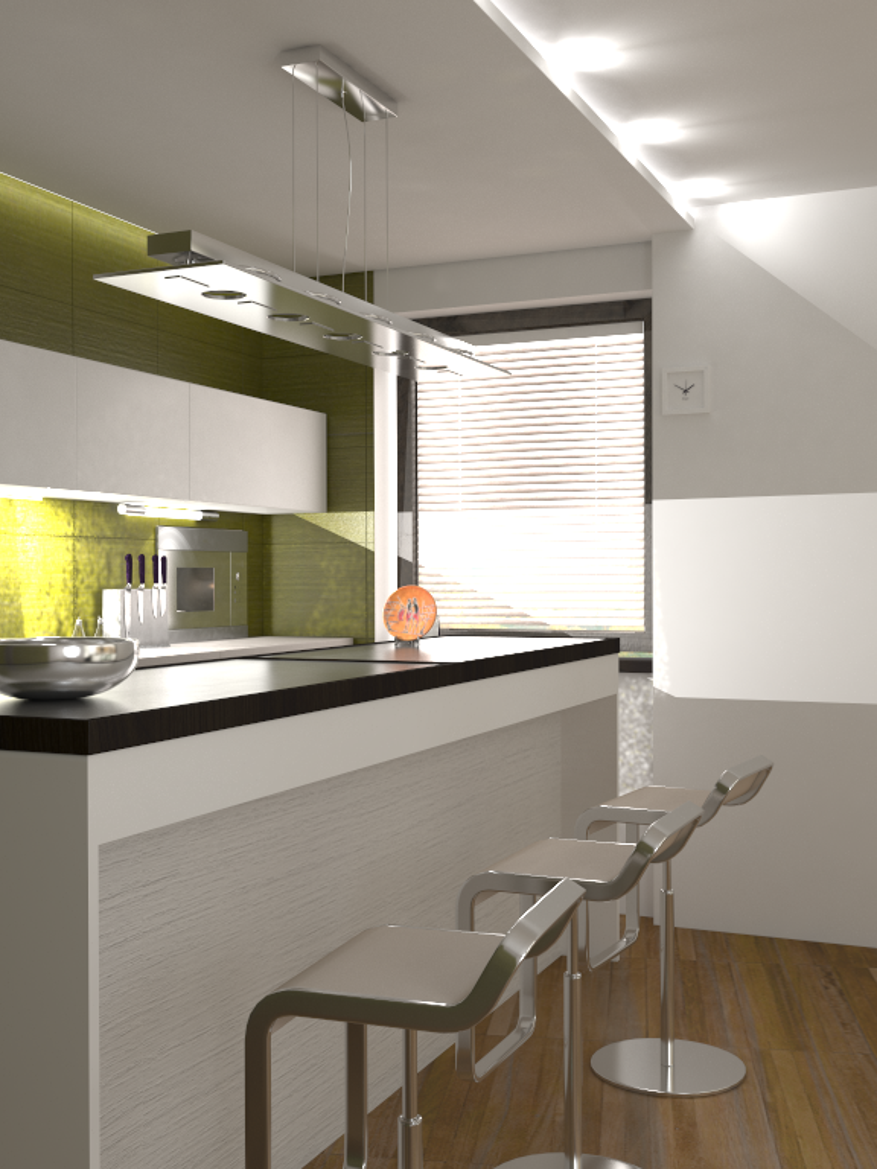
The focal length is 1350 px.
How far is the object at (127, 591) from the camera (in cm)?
489.2
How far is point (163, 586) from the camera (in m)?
5.085
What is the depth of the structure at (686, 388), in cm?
514.3
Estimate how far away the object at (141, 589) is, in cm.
496.4
